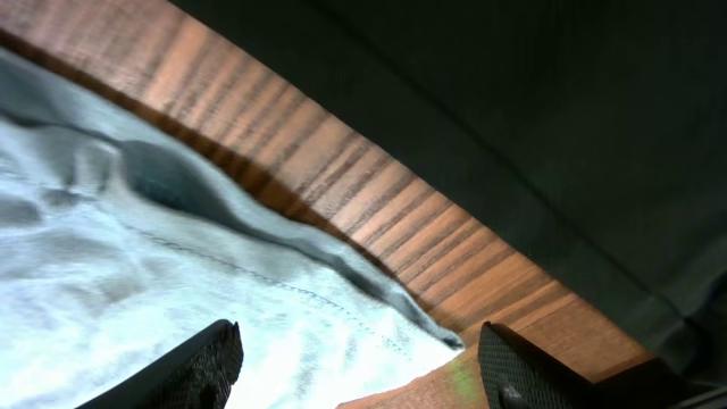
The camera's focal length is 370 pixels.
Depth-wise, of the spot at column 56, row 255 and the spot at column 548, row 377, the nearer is the spot at column 548, row 377.
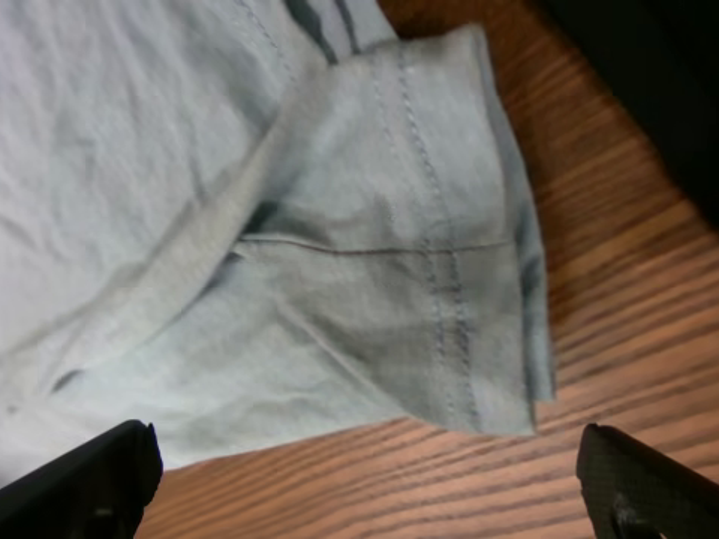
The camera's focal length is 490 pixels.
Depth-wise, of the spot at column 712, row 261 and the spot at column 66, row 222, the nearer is the spot at column 712, row 261.
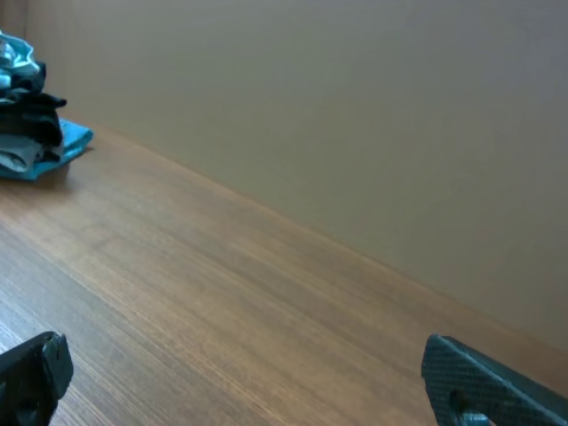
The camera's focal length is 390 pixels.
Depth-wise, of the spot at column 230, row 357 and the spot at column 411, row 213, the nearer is the spot at column 230, row 357.
